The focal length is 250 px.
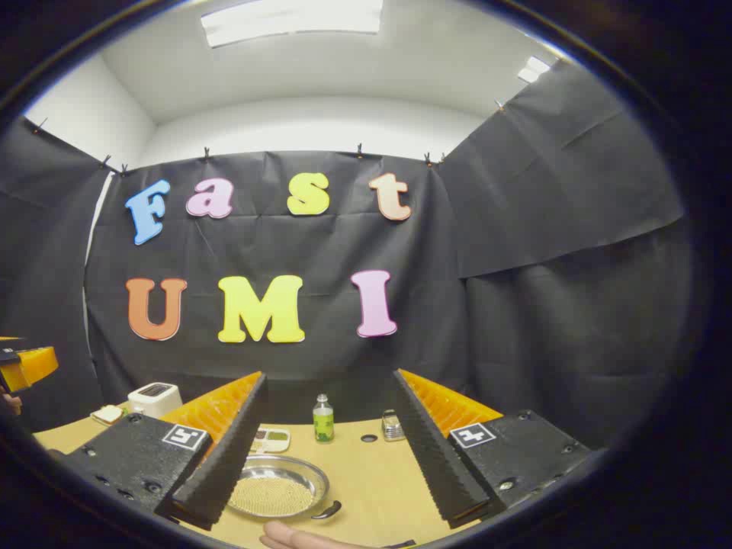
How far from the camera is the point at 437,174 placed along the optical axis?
1.276m

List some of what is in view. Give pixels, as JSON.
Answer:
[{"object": "table", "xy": [369, 488]}, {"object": "pot", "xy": [277, 488]}]

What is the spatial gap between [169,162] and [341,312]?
1208mm

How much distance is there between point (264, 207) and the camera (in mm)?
1032

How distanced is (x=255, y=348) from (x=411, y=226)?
0.921m

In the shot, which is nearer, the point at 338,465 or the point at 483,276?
the point at 338,465

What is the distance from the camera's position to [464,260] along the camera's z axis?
3.468 feet

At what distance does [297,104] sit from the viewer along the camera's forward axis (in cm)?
154.1

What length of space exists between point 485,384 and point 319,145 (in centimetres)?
167.2

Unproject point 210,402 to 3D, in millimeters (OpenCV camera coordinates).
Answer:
(-74, 72, 87)

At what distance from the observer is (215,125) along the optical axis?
1279 mm

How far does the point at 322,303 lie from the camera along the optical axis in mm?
979

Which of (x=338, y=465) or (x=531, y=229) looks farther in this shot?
(x=531, y=229)

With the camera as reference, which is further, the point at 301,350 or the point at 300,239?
the point at 300,239

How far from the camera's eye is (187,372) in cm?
73.5

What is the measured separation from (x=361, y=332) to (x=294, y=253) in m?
0.468

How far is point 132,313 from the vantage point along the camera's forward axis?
0.646 metres

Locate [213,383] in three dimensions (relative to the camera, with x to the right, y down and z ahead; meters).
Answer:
(-0.608, 0.518, 0.771)
